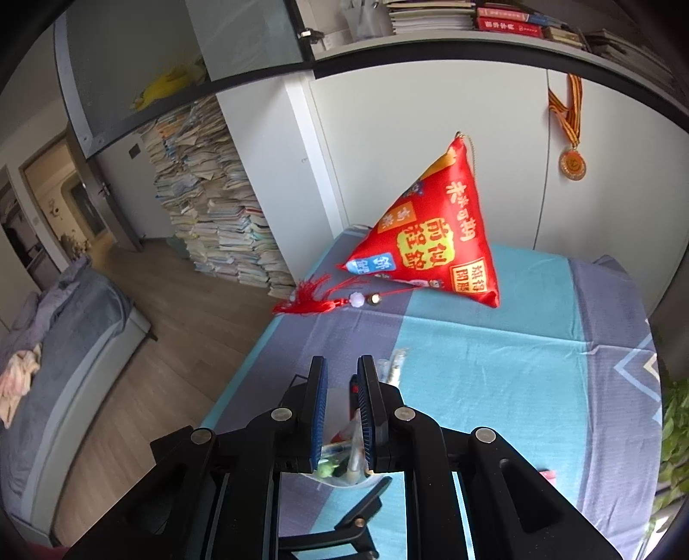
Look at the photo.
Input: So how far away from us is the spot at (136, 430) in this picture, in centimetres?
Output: 82.3 cm
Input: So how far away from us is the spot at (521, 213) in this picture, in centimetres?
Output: 49.2 cm
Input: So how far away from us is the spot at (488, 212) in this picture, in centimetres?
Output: 53.5 cm
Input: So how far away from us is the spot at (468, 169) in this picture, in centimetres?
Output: 25.8 cm
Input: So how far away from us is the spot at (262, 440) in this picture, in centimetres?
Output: 6.5 cm
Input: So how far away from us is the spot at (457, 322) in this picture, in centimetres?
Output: 30.6 cm
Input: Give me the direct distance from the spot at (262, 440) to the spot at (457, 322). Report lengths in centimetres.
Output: 29.3 cm
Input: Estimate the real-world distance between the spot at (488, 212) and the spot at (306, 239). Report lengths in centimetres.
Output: 52.1 cm
